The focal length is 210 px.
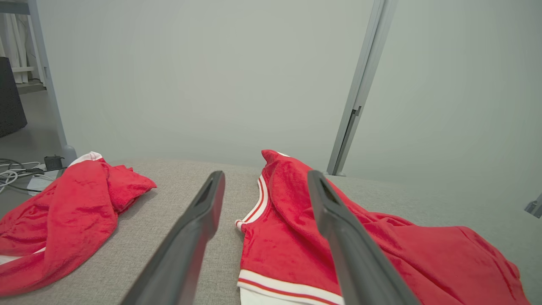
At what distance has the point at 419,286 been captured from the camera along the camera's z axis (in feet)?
0.666

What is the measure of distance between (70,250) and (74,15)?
2.260ft

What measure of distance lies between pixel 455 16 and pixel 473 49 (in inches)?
5.03

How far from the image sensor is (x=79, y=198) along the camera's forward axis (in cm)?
24.2

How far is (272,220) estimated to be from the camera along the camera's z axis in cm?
30.6

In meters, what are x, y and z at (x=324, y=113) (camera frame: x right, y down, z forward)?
(0.186, -0.164, 0.707)

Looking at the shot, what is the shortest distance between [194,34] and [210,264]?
613 millimetres

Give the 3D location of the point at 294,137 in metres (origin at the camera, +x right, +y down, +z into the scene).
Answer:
(0.085, -0.084, 0.738)

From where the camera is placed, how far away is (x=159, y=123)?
68.8 cm

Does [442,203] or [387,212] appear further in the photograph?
[442,203]

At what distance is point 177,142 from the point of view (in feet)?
2.365

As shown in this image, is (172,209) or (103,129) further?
(103,129)

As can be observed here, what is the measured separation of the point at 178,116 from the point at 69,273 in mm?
554

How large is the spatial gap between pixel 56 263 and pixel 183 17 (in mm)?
625

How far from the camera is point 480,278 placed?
239 mm

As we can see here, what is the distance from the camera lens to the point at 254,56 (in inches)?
24.44

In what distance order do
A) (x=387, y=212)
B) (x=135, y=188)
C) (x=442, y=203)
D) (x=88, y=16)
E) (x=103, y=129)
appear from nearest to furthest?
1. (x=135, y=188)
2. (x=387, y=212)
3. (x=442, y=203)
4. (x=88, y=16)
5. (x=103, y=129)

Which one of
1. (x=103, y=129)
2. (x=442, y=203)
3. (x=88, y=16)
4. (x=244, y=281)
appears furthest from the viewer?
(x=103, y=129)

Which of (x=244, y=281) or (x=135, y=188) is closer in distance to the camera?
(x=244, y=281)

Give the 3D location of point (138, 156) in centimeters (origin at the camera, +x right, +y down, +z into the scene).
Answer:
(-46.7, -1.8, 73.4)

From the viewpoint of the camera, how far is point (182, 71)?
626mm

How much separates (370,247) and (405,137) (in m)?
0.844

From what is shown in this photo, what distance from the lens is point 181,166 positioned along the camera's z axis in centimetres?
45.1
